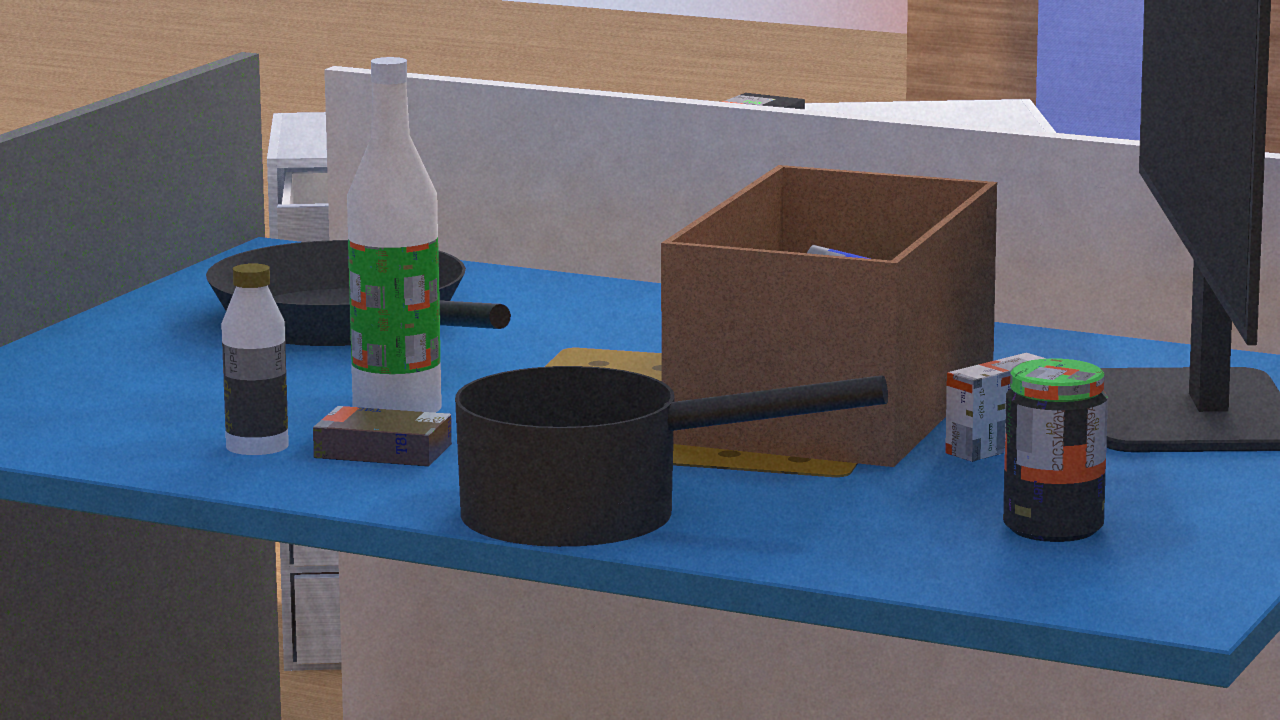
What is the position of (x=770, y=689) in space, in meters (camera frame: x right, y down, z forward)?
(0.134, 0.339, 3.887)

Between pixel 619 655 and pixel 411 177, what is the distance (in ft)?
3.10

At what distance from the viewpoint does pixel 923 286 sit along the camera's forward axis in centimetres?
308.3

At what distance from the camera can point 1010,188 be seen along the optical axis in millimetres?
3633

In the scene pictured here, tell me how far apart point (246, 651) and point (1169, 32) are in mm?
1218

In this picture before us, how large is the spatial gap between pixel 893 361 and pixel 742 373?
0.13 m

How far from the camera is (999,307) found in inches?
144.44

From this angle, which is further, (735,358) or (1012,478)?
(735,358)

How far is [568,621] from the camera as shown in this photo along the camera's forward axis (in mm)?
3973

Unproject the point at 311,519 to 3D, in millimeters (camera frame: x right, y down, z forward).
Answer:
(-256, 125, 2948)

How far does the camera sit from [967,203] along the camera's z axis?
3198mm

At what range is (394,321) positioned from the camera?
316.9cm

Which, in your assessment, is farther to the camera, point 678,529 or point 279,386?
point 279,386

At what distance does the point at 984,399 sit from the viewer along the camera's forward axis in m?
3.06

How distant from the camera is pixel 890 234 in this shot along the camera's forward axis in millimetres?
3314

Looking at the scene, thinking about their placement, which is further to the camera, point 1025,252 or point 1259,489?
point 1025,252

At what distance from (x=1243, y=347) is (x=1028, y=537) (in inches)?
29.87
